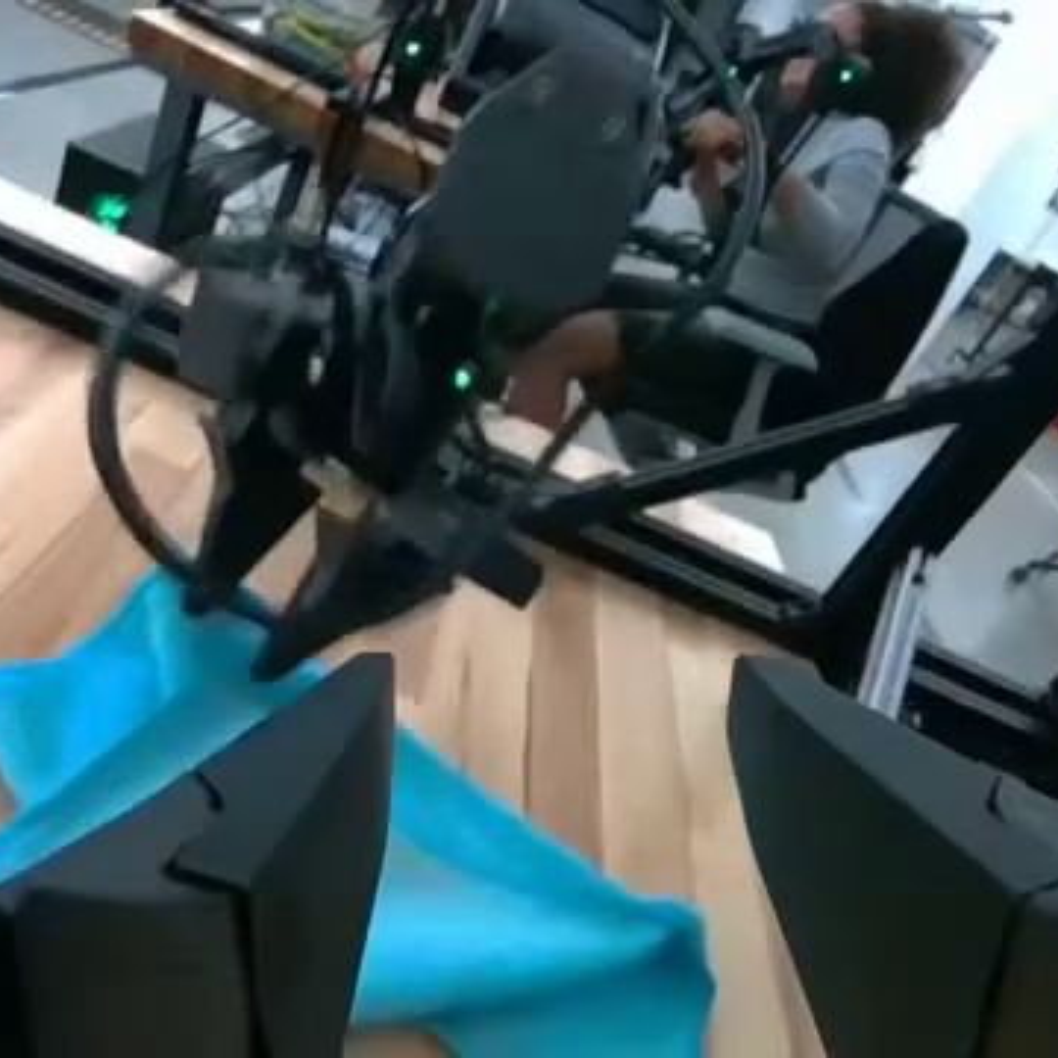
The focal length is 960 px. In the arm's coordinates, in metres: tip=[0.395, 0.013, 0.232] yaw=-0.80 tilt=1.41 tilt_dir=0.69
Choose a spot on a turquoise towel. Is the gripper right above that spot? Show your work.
Turquoise towel: at (459, 912)
Where the gripper would land: below the picture
Error right in the picture ~ 0.081 m
Error up in the picture ~ 0.168 m
Picture right, in the arm's axes = (cos(yaw), sin(yaw)) = (cos(-0.80), sin(-0.80)) = (0.697, -0.717)
Picture up, in the arm's axes = (-sin(yaw), cos(yaw)) = (0.717, 0.697)
Move = error right * picture right + error up * picture up = 0.081 * (0.697, -0.717) + 0.168 * (0.717, 0.697) = (0.177, 0.059) m
Goal = tip + move = (0.395, 0.013) + (0.177, 0.059) = (0.572, 0.072) m
Length of the move = sqrt(0.177**2 + 0.059**2) = 0.187 m
Lined up (within 0.02 m)? 0.187 >= 0.02, so no
